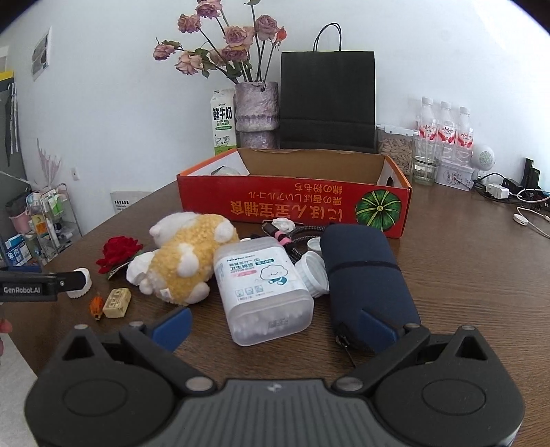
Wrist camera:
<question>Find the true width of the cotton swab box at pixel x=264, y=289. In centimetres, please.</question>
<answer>approximately 6.2cm</answer>
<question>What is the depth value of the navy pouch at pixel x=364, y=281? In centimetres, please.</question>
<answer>approximately 19.4cm</answer>
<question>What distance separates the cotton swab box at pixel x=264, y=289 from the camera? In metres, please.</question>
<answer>approximately 0.183m</answer>
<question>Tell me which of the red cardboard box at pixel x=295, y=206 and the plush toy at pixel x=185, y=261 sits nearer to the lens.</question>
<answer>the plush toy</answer>
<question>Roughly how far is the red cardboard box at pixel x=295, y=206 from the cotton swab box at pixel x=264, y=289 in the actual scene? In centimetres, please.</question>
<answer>approximately 17.7cm</answer>
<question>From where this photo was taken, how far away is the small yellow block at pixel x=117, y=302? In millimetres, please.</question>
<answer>approximately 212mm</answer>
